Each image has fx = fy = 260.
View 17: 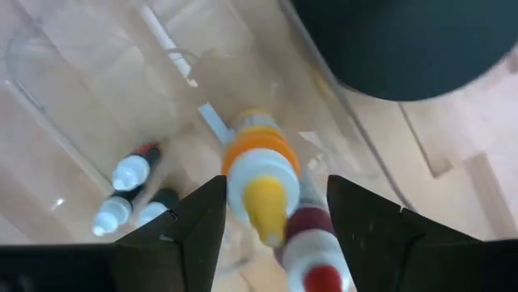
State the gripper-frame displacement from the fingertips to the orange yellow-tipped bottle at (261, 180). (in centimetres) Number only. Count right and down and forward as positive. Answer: [-0.9, -1.1, -1.1]
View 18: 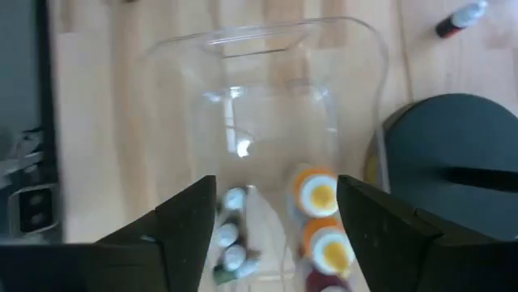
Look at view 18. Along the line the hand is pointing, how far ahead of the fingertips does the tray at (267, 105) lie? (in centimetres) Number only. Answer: 17.5
